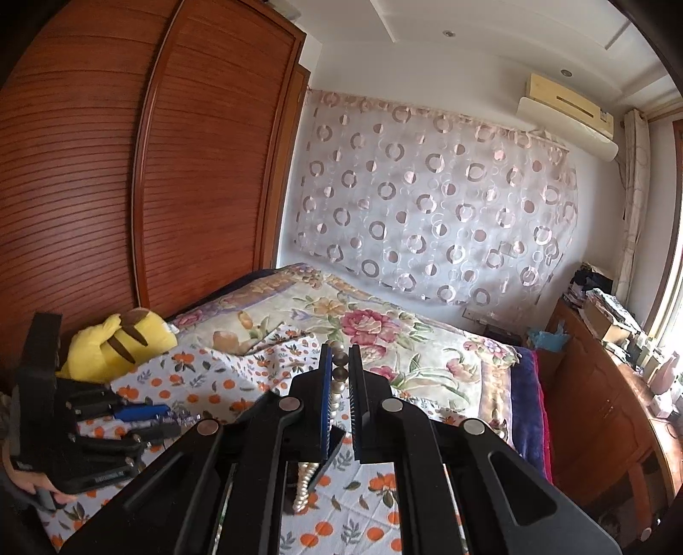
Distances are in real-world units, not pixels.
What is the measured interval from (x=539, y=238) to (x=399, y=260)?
1.144 metres

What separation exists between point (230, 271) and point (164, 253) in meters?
0.416

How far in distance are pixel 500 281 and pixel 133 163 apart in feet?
7.372

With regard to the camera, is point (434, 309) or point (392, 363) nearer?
point (392, 363)

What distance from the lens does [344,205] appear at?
209.8cm

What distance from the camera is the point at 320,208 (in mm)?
2189

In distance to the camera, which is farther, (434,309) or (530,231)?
(434,309)

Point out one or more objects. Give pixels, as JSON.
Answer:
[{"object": "pearls", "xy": [305, 483]}]

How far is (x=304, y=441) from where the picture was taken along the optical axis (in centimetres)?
6.5

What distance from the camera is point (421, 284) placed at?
2.038 metres

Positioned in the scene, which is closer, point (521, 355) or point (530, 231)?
point (521, 355)

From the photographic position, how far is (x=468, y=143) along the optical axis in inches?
60.80

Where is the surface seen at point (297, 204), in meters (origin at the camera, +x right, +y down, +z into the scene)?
(-0.381, -0.746, 2.255)

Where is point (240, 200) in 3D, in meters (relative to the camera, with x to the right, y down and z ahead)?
(-0.467, -0.406, 1.117)

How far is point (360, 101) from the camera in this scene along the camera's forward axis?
1.754m

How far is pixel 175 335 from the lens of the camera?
68.8cm

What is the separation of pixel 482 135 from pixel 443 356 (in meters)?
1.591

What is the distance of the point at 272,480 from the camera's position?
46 millimetres
